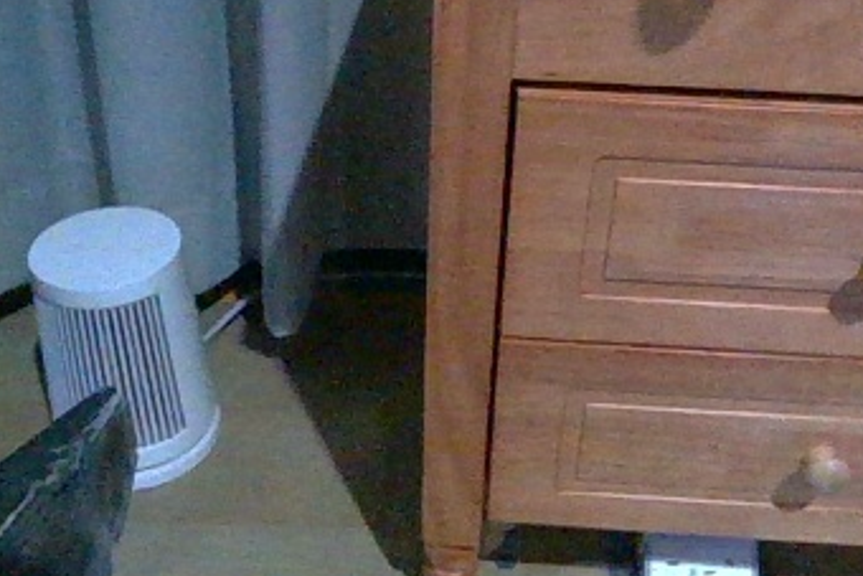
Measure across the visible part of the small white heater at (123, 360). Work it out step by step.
Actual size ≈ 21.9 cm
Endpoints: (91, 210), (151, 486)
Apparent size = √((151 - 91)² + (486 - 210)²) = 282 px
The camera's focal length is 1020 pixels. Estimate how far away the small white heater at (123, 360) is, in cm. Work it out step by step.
Depth = focal length · actual size / apparent size = 1020 · 21.9 / 282 = 79.2 cm
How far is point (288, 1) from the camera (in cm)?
76.7
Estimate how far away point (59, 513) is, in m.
0.083
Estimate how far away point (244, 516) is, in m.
0.749
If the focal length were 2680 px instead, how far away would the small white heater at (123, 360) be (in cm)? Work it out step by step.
Depth = focal length · actual size / apparent size = 2680 · 21.9 / 282 = 208.1 cm
